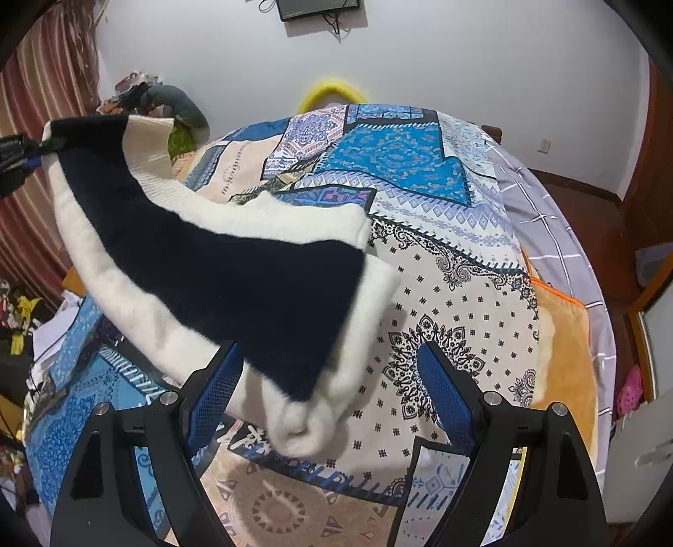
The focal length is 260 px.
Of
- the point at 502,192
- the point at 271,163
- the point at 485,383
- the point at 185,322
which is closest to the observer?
the point at 185,322

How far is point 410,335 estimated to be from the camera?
228 mm

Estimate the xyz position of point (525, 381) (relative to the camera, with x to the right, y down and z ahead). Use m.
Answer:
(0.200, 0.103, 0.192)

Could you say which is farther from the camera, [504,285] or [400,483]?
[504,285]

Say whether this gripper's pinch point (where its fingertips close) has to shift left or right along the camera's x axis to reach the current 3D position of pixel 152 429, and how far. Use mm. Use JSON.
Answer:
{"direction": "left", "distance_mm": 53}

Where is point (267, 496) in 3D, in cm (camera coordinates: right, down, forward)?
(-3.6, 12.8, 10.9)

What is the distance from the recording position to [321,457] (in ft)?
0.44

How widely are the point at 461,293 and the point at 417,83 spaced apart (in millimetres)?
1322

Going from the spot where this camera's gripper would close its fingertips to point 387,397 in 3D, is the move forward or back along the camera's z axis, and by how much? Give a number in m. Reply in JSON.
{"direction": "forward", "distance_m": 0.052}

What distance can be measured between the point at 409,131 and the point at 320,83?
100.4cm

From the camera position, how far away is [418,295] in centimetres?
24.6

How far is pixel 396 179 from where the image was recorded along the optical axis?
1.227 ft

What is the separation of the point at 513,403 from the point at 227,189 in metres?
0.66

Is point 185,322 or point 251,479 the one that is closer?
point 251,479

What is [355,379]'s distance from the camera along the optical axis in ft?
0.53

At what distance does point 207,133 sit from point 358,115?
1.41 m

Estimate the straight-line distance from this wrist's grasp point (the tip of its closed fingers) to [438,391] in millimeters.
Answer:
59

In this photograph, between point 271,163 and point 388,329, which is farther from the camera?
point 271,163

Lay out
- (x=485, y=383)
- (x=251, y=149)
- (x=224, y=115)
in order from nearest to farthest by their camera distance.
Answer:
1. (x=485, y=383)
2. (x=251, y=149)
3. (x=224, y=115)

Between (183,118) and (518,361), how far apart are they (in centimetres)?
189.8

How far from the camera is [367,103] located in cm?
116.4

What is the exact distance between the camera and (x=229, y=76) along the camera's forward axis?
1.10 meters

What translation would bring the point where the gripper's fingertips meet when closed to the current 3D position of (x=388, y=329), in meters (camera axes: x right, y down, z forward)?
(0.053, 0.009, 0.099)

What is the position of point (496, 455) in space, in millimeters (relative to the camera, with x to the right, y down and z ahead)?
(44, 46, 45)

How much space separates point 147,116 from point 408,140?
1610 mm

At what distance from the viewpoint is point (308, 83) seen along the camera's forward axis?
3.680 ft

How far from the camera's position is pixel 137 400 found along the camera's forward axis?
14.4 cm
